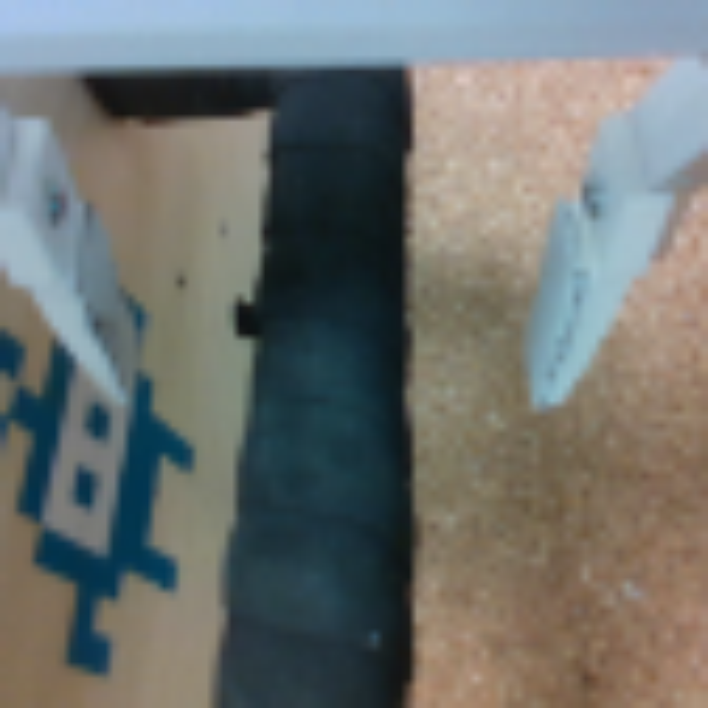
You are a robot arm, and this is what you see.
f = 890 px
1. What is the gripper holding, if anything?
Nothing
2. If I drew a straight line from the dark strip at pixel (316, 425) to the spot at pixel (316, 636), how long would it be? Don't use digits.
Thirty-three millimetres.
3. How far into the scene is the dark strip at pixel (316, 425), counting from the camera? Don't use digits.
One hundred forty-three millimetres.
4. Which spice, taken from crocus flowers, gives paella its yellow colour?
Saffron
5. I need to know if the spot at pixel (332, 585) is closer than 50 millimetres to the camera. (yes/no)
No.
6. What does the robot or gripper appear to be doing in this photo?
Hovering with open jaws; task unclear
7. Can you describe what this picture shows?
A pair of open pale gripper fingers is seen over a dark band that separates a light wooden surface with a blue pixel-style design from a speckled tan surface.
